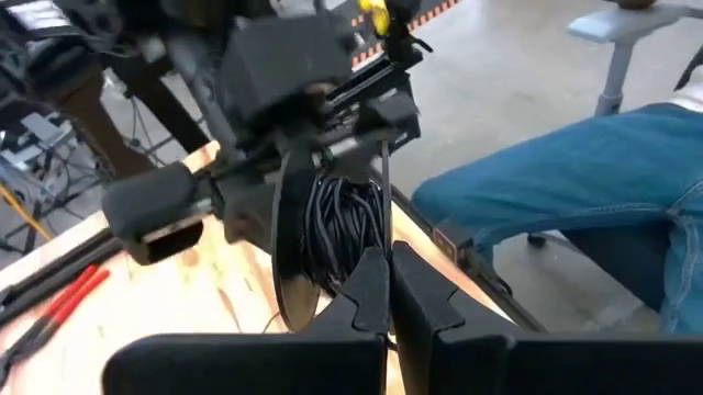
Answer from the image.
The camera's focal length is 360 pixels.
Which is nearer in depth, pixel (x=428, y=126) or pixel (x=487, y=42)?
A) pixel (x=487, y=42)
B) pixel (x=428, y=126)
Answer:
B
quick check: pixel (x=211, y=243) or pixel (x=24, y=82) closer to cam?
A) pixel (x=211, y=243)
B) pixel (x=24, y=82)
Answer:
B
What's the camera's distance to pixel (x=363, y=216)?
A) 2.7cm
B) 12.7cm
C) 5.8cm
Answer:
B
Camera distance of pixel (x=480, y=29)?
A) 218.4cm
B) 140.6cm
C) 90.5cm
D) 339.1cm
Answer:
A
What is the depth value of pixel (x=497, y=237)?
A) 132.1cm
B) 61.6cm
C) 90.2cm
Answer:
B
